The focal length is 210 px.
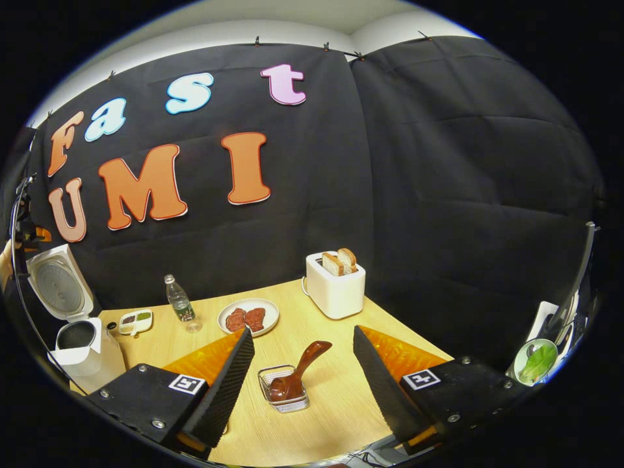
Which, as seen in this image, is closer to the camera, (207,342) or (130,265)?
(207,342)

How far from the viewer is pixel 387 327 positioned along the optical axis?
19.16 inches

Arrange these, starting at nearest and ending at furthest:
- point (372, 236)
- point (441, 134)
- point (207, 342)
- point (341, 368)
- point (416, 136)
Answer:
point (341, 368) < point (207, 342) < point (441, 134) < point (416, 136) < point (372, 236)

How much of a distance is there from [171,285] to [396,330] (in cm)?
63.2

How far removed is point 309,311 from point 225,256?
1.308ft

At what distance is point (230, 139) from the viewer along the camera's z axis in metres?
0.65

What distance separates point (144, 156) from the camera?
1.703ft

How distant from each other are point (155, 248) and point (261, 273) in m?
0.45

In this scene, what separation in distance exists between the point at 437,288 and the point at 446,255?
157mm

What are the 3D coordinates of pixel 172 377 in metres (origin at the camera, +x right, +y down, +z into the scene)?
(-0.062, 0.074, 0.055)

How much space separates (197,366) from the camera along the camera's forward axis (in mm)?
76

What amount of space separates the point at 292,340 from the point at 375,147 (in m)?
0.89

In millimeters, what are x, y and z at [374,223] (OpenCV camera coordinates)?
(291, -54, 935)

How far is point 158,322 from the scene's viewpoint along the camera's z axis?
1.756 ft

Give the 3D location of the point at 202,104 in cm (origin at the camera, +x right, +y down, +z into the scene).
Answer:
(-39.8, -55.7, 55.5)

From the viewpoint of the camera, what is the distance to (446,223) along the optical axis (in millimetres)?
632

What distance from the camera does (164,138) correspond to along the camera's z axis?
536 millimetres

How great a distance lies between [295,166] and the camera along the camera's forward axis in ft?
2.53

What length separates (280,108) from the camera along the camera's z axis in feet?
2.23

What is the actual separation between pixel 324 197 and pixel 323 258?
35.3cm

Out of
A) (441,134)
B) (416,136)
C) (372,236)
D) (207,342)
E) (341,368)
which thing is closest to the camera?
(341,368)

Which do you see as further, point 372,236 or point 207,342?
point 372,236

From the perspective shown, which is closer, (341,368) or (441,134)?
(341,368)
